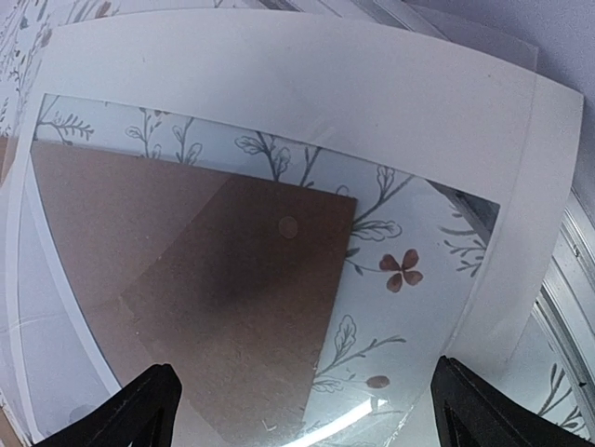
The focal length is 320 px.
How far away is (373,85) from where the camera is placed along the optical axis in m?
0.097

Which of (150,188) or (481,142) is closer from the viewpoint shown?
(481,142)

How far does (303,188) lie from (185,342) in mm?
82

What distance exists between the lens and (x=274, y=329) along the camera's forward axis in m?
0.111

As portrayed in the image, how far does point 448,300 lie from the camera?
9.4 cm

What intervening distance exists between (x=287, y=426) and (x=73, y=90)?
0.207 metres

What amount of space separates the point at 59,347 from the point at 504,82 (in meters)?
0.272

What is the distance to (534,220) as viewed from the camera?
8.4cm

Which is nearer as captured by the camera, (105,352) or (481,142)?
(481,142)

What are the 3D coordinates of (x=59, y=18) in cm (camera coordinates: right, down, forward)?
(-17.7, -14.9, 15.2)

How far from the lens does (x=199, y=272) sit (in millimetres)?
119

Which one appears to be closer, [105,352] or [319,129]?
[319,129]

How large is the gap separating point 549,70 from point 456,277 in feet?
0.267

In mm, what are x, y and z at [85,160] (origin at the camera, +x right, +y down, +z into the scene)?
(-112, -32, 138)

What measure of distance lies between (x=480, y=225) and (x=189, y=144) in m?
0.110

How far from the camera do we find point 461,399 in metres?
0.073

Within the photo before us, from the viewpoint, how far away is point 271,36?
4.20 inches

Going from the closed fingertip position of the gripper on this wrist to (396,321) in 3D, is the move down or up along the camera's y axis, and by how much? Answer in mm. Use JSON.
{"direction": "up", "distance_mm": 19}

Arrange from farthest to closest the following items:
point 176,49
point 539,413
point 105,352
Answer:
point 105,352, point 176,49, point 539,413

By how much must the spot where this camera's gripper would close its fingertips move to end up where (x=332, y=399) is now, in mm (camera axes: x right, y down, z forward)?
(11, 15, 13)

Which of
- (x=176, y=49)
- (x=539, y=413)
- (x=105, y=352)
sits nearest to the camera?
(x=539, y=413)

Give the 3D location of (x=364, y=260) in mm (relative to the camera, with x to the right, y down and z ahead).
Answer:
(21, 13, 101)

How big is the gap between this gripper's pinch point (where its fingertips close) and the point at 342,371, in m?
0.018

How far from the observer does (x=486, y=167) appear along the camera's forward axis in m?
0.088

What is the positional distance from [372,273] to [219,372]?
76mm

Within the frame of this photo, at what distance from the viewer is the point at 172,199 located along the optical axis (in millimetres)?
121

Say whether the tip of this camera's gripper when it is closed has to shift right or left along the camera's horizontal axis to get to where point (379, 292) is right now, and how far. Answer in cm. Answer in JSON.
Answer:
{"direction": "right", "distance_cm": 2.5}
